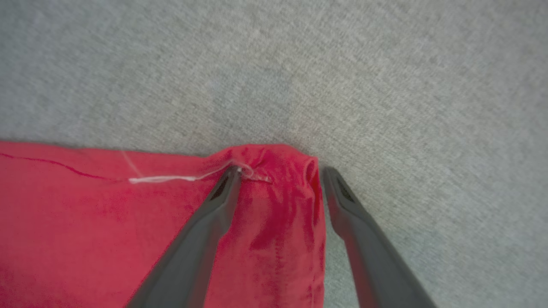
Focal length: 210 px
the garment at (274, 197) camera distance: 9.8 cm
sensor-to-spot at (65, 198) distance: 9.7 cm
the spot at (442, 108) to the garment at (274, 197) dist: 8.7 cm
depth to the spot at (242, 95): 9.1 cm
